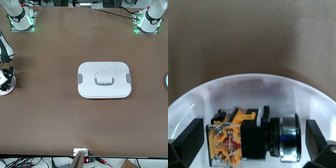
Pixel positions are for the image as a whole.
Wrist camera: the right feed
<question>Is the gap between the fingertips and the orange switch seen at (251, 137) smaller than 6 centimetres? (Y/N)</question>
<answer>Y</answer>
